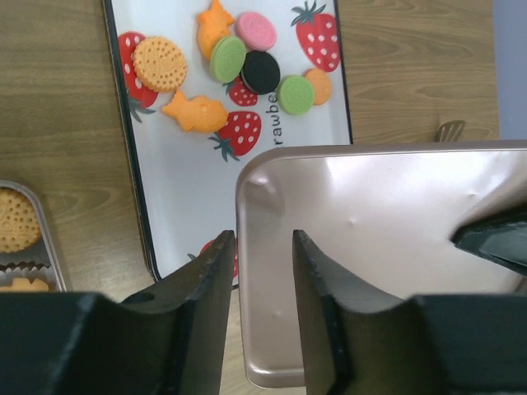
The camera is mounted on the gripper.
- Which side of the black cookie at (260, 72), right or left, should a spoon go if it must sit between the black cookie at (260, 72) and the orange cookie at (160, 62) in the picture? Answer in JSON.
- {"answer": "left"}
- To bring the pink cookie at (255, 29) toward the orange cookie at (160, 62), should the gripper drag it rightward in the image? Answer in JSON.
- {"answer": "no"}
